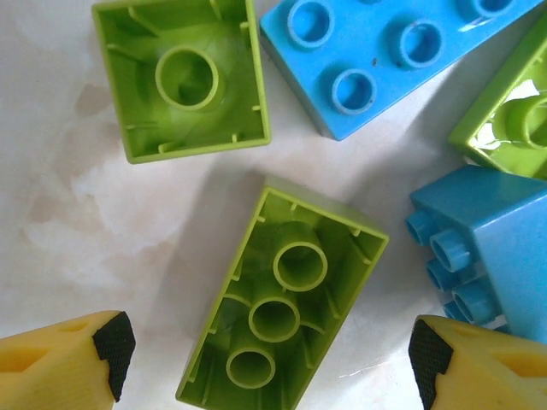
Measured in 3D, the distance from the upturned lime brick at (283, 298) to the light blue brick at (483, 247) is 46 millimetres.
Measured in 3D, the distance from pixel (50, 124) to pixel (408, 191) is 104 millimetres.
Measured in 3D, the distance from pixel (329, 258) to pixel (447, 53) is 58 millimetres.
